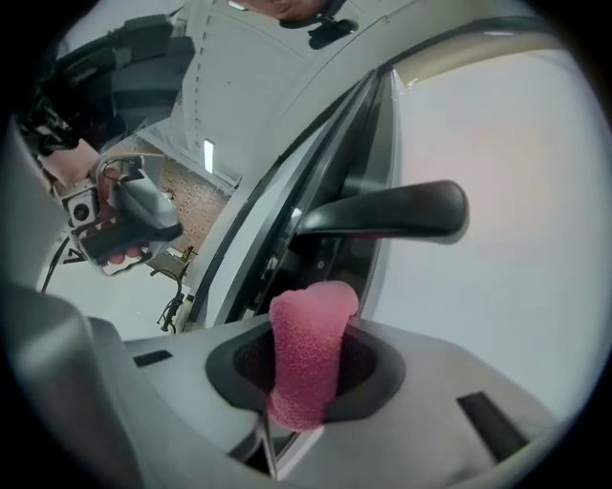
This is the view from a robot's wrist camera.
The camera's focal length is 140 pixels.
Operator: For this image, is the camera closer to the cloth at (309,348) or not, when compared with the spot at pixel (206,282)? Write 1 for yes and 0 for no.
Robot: 1
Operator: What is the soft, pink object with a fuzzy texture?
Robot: A piece of cloth
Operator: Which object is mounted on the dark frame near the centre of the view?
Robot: A black handle
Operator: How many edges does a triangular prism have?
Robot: Nine
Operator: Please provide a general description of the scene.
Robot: A fisheye view shows a grey gripper holding a fuzzy pink cloth in front of a dark frame with a black handle. A large pale surface fills the right side. On the left, a person in dark clothing is visible with a hand-held device, against a light-coloured background.
